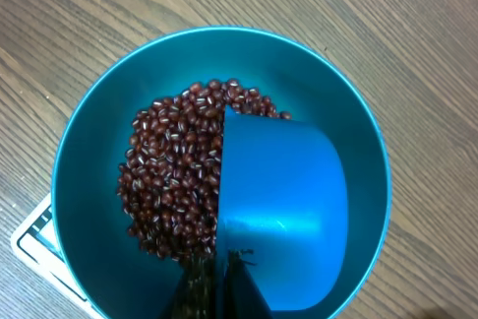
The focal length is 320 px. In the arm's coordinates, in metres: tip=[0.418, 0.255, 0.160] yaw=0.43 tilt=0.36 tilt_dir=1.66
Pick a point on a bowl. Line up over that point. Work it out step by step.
Bowl: pixel (127, 281)
Going straight down, the gripper lands at: (204, 197)
Error right in the picture ~ -0.045 m
Error up in the picture ~ -0.045 m
Picture right, in the arm's axes = (cos(yaw), sin(yaw)) = (cos(0.43), sin(0.43)) = (0.909, 0.417)
Picture up, in the arm's axes = (-sin(yaw), cos(yaw)) = (-0.417, 0.909)
Move = error right * picture right + error up * picture up = -0.045 * (0.909, 0.417) + (-0.045) * (-0.417, 0.909) = (-0.022, -0.060) m
Target = tip + move = (0.418, 0.255) + (-0.022, -0.060) = (0.396, 0.195) m
Distance to move = sqrt((-0.022)**2 + (-0.060)**2) = 0.064 m
Already lined up (within 0.02 m)? 0.064 >= 0.02, so no
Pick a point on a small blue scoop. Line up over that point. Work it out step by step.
Small blue scoop: pixel (282, 197)
Going straight down, the gripper lands at: (204, 197)
Error right in the picture ~ 0.019 m
Error up in the picture ~ 0.021 m
Picture right, in the arm's axes = (cos(yaw), sin(yaw)) = (cos(0.43), sin(0.43)) = (0.909, 0.417)
Picture up, in the arm's axes = (-sin(yaw), cos(yaw)) = (-0.417, 0.909)
Move = error right * picture right + error up * picture up = 0.019 * (0.909, 0.417) + 0.021 * (-0.417, 0.909) = (0.009, 0.027) m
Target = tip + move = (0.418, 0.255) + (0.009, 0.027) = (0.427, 0.282) m
Distance to move = sqrt(0.009**2 + 0.027**2) = 0.028 m
Already lined up (within 0.02 m)? 0.028 >= 0.02, so no
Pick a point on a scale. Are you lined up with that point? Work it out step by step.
Scale: pixel (33, 238)
Going straight down, the gripper lands at: (204, 197)
Error right in the picture ~ -0.122 m
Error up in the picture ~ -0.039 m
Picture right, in the arm's axes = (cos(yaw), sin(yaw)) = (cos(0.43), sin(0.43)) = (0.909, 0.417)
Picture up, in the arm's axes = (-sin(yaw), cos(yaw)) = (-0.417, 0.909)
Move = error right * picture right + error up * picture up = -0.122 * (0.909, 0.417) + (-0.039) * (-0.417, 0.909) = (-0.095, -0.086) m
Target = tip + move = (0.418, 0.255) + (-0.095, -0.086) = (0.323, 0.169) m
Distance to move = sqrt((-0.095)**2 + (-0.086)**2) = 0.128 m
Lined up (within 0.02 m)? 0.128 >= 0.02, so no
